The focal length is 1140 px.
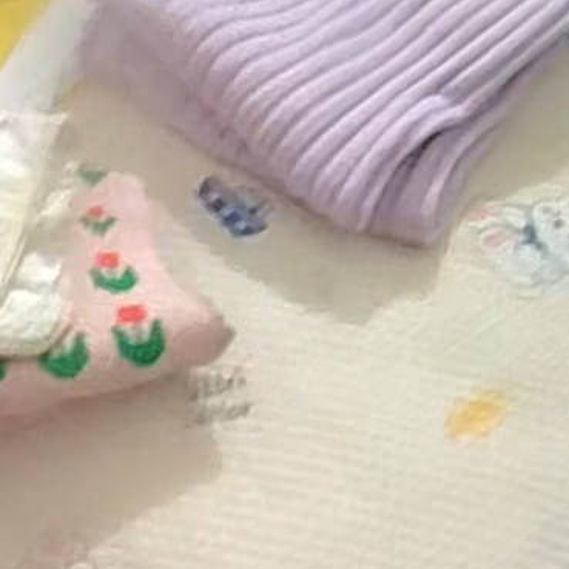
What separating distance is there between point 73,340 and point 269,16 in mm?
237

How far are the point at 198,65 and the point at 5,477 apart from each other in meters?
0.254

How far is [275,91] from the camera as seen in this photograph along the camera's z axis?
0.648 meters

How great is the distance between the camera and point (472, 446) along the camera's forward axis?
0.606 metres

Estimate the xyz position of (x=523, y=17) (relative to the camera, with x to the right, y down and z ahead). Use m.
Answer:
(0.144, -0.162, 0.690)

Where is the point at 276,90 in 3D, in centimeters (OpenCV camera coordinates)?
(-0.5, -11.1, 64.8)

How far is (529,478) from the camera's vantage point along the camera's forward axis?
1.978ft

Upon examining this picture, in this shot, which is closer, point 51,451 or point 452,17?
point 51,451

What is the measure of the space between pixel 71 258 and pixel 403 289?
19.1 cm

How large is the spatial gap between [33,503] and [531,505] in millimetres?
257

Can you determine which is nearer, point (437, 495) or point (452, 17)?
point (437, 495)

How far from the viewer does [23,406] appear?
21.70 inches

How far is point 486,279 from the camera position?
0.665m

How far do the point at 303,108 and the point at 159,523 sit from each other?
0.797 feet

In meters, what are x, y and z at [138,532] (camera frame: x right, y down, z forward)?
(-0.074, 0.125, 0.577)

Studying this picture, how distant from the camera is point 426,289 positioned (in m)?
0.657

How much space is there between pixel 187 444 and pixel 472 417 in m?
0.153

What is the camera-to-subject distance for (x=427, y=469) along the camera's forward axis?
1.964 ft

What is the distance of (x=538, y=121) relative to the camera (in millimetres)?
739

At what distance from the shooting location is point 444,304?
2.136 ft
